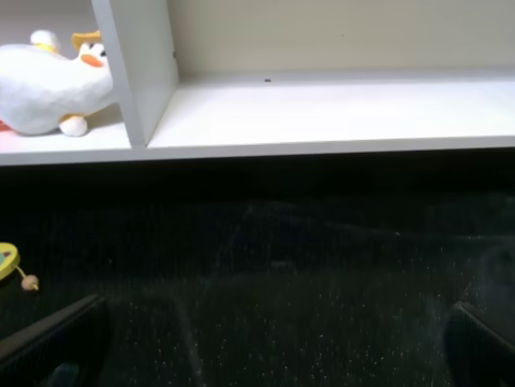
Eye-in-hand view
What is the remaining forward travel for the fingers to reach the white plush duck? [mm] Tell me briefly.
I'd say 216 millimetres.

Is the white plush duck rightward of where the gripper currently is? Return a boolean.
False

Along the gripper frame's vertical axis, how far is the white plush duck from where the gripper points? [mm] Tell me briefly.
I'd say 16 millimetres up.

